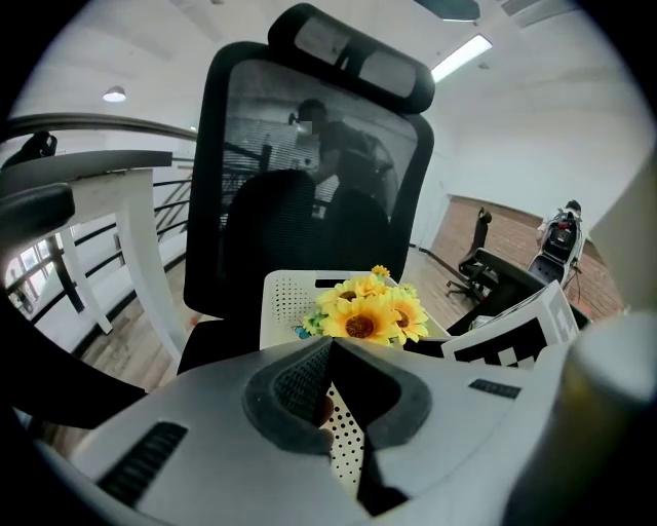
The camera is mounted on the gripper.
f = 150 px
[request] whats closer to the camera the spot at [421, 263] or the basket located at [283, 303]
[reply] basket located at [283, 303]
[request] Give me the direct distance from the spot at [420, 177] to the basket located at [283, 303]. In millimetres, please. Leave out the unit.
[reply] 408
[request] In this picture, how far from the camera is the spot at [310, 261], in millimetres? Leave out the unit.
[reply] 284
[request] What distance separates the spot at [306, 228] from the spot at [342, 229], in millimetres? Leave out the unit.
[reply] 69
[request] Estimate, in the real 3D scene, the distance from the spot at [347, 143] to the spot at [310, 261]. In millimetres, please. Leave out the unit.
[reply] 232
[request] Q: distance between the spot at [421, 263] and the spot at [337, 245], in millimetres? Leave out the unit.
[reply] 2700
